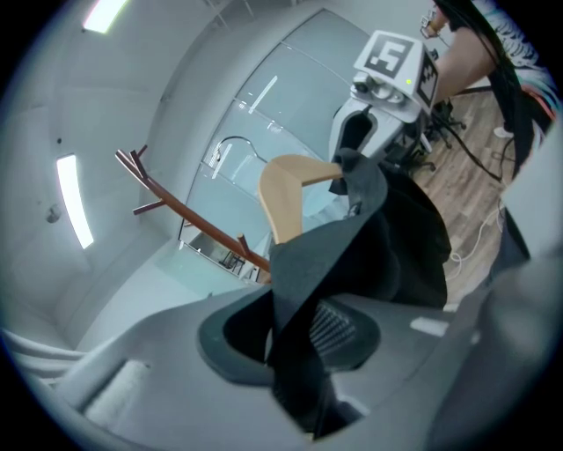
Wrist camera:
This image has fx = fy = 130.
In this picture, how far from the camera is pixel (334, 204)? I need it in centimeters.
115.2 centimeters

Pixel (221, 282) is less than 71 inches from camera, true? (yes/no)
No

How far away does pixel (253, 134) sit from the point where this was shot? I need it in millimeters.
1690 millimeters

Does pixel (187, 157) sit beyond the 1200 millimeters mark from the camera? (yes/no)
Yes

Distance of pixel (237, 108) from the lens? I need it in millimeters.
1509 millimeters

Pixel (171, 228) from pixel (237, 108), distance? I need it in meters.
2.869 meters

